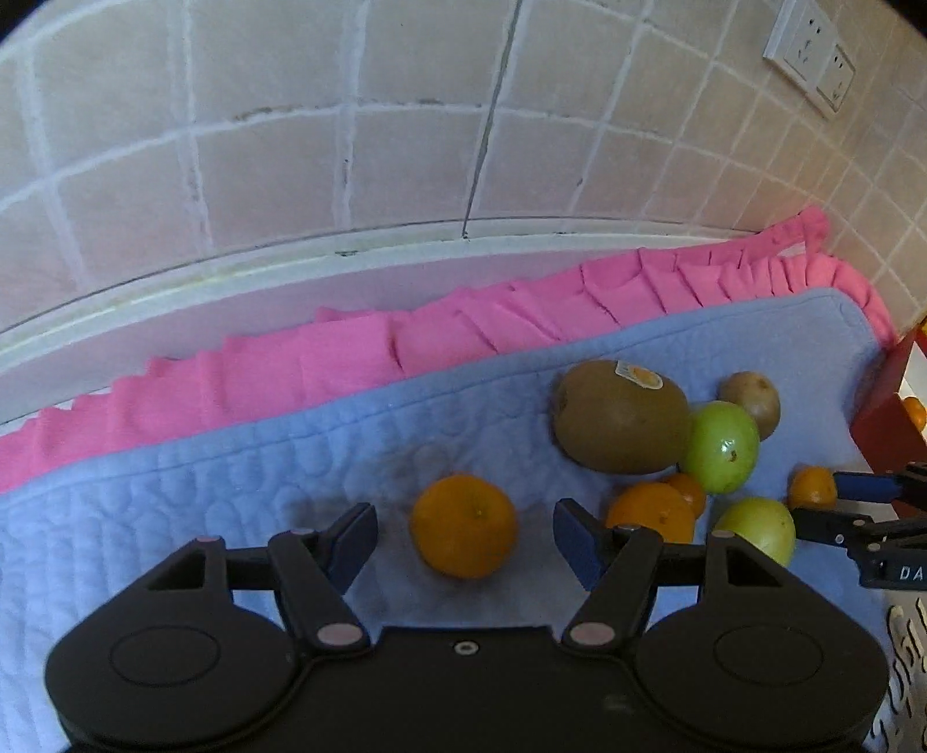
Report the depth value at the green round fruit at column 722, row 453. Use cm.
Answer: Depth: 18.3 cm.
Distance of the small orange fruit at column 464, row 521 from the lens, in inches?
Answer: Approximately 5.7 in.
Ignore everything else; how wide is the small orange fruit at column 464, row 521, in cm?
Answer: Just about 3.9 cm.
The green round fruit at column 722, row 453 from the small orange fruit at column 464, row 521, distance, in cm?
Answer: About 13.2 cm apart.
